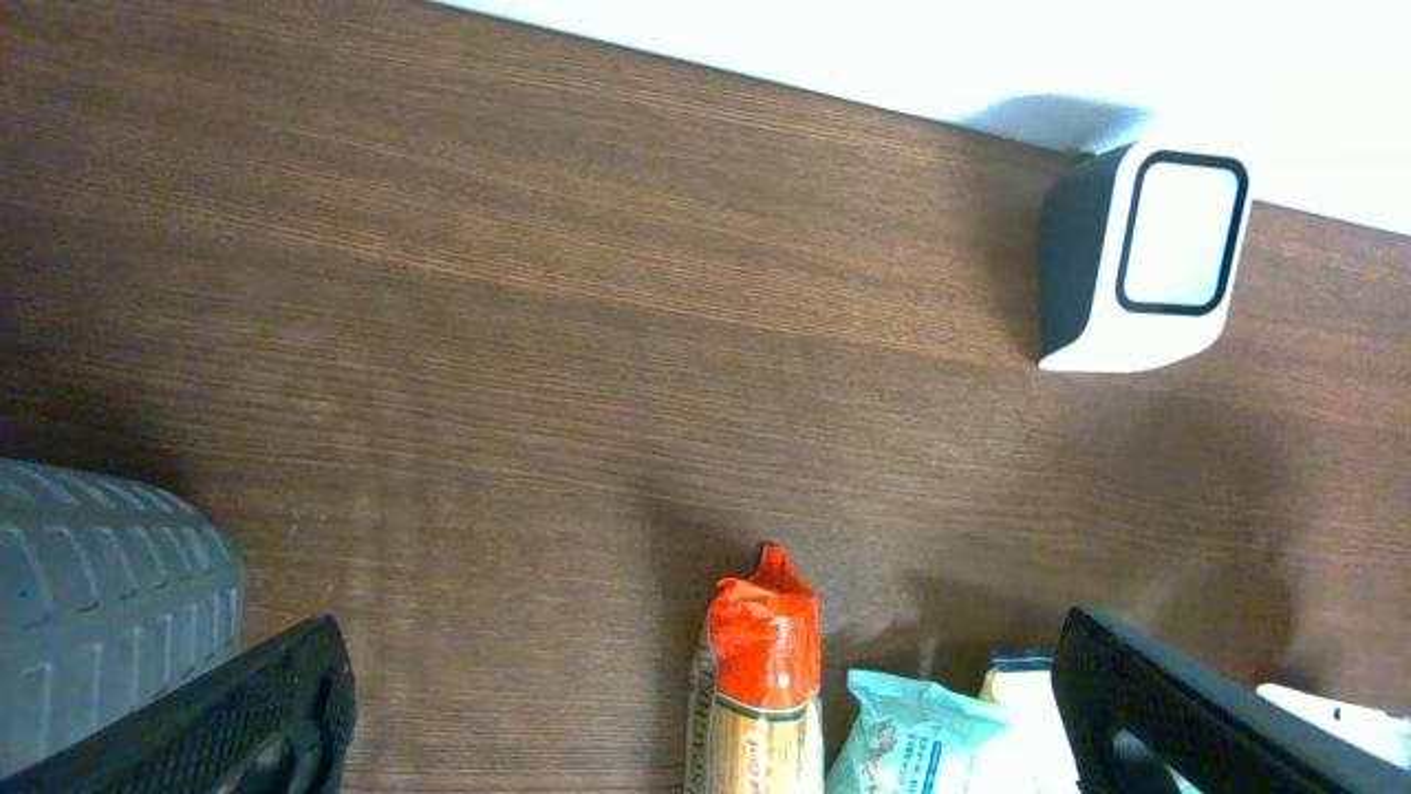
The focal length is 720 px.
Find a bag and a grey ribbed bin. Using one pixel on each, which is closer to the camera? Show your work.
Bag: pixel (757, 671), depth ≈ 33.2 cm
Grey ribbed bin: pixel (120, 565), depth ≈ 23.1 cm
Compare the depths: 23.1 < 33.2
Closer to the camera: grey ribbed bin
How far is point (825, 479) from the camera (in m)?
0.412
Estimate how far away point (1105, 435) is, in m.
0.457
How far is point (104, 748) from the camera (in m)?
0.064
